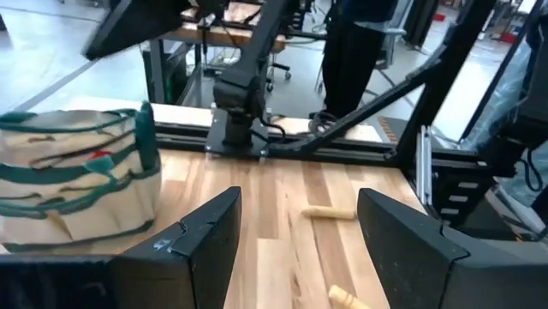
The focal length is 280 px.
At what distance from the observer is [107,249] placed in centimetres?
37.4

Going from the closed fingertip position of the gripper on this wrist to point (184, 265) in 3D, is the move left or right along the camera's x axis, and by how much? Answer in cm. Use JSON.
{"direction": "left", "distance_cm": 2.9}

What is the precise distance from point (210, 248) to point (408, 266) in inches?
2.07

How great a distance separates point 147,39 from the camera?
0.261 meters

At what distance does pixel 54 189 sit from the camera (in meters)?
0.290

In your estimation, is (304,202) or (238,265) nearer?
(238,265)

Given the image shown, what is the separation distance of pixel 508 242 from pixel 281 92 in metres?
2.243

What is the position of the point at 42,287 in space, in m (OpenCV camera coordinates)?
(-0.030, 0.017, 0.036)

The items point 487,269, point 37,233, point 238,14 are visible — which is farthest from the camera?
point 238,14

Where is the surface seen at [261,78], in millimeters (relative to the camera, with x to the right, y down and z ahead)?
(-27, -148, 524)

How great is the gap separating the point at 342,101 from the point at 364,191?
6.375 feet

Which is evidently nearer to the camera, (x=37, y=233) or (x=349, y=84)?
(x=37, y=233)

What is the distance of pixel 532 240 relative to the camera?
5.742ft

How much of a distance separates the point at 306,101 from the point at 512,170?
2319 millimetres

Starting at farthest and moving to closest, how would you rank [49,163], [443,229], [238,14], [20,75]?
[20,75]
[238,14]
[49,163]
[443,229]

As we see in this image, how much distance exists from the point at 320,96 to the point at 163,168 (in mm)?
2679

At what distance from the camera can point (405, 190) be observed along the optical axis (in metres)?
0.569

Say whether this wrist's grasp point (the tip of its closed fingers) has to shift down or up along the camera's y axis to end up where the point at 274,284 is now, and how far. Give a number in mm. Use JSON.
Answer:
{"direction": "down", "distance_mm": 150}

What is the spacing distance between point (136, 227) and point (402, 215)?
397 mm

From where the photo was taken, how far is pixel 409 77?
0.508 meters

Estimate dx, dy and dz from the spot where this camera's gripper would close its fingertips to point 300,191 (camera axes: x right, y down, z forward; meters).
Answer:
(0.037, 0.047, 0.417)

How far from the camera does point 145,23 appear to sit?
0.253 m

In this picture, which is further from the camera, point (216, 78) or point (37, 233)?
point (216, 78)

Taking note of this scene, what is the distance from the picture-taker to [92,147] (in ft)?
1.267

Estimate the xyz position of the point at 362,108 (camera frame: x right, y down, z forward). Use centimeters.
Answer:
(17.2, -9.6, 55.1)

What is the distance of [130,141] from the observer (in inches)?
12.89

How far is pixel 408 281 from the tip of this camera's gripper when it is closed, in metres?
0.046
